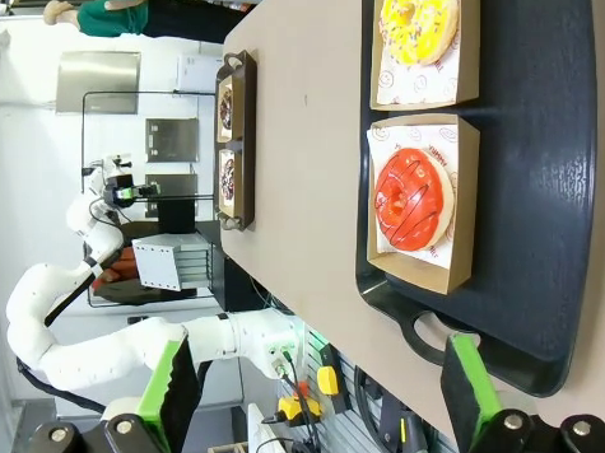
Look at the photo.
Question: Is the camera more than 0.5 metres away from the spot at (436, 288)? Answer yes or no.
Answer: no

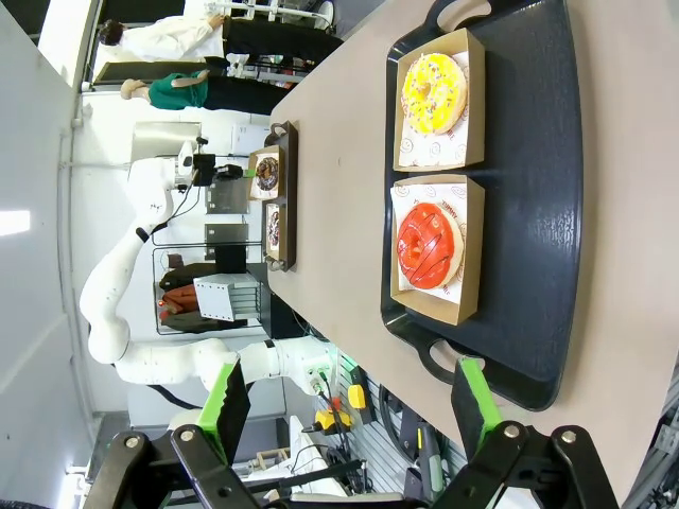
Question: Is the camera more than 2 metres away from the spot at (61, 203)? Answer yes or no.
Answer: yes

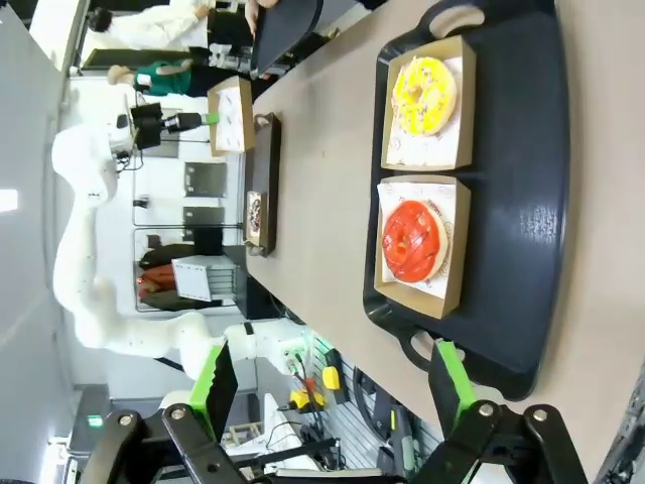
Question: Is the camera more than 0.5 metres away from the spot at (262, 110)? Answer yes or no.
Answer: yes

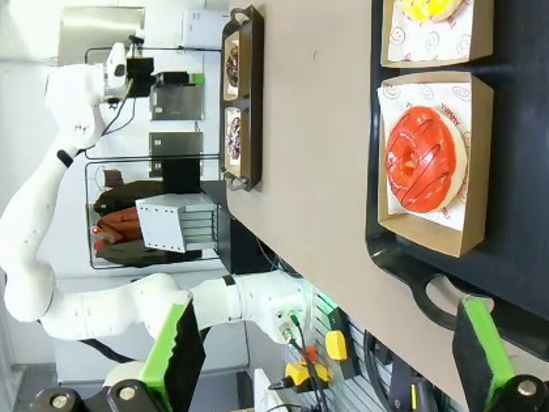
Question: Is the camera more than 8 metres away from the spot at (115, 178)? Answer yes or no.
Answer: no

